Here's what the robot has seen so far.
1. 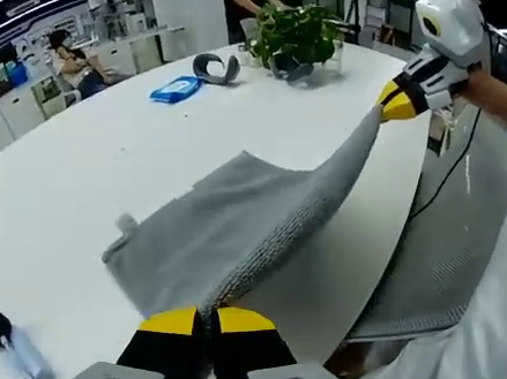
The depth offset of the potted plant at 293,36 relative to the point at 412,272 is 45.1 cm.
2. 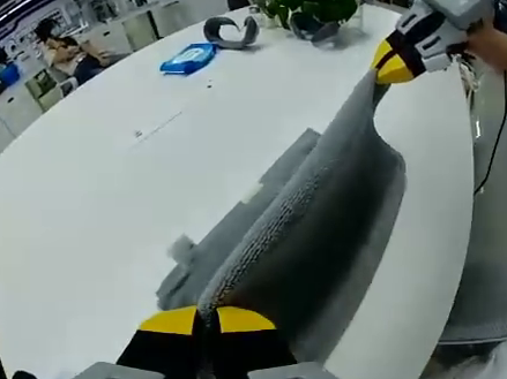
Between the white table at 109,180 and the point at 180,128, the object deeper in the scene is the point at 180,128.
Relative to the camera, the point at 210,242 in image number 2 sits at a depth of 28.8 cm.
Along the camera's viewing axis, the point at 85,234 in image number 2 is 30.7 cm out.
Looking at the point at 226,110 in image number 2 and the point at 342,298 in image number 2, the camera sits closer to the point at 342,298 in image number 2.
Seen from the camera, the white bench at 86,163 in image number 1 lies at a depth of 50.5 cm.
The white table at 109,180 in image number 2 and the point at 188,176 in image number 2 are 15.2 cm apart.
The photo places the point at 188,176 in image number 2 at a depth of 35.9 cm.
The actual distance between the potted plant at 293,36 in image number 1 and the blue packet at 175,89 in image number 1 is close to 47.1 cm.
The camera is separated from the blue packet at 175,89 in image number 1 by 73.8 cm.
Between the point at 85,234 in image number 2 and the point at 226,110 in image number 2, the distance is 34.1 cm.
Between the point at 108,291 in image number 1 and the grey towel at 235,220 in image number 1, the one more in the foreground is the point at 108,291 in image number 1.
